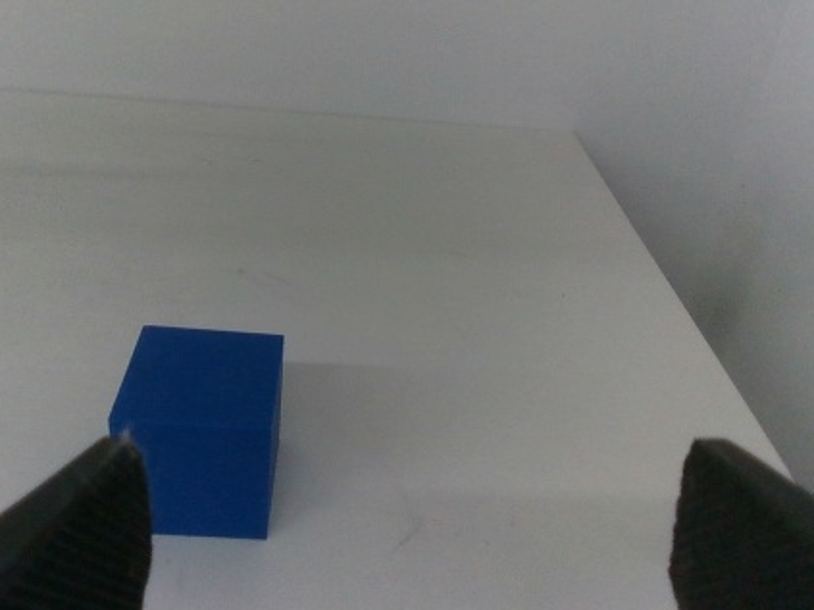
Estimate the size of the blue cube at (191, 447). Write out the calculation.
Real size ≈ 6.9 cm
Opposite edges: (186, 533), (200, 330)
Size in pixels = √((200 − 186)² + (533 − 330)²) = 203 px
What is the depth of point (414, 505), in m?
0.317
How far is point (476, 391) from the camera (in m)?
0.378
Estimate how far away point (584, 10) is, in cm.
62.1
